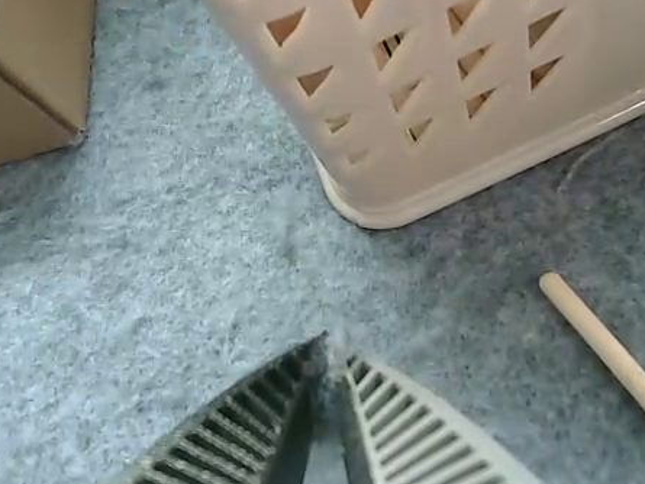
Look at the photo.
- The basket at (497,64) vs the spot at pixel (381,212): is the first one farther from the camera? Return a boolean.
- False
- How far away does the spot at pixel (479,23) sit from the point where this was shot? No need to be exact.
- Close to 0.13 m.
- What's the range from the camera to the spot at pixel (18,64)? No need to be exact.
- Roughly 0.21 m from the viewpoint.
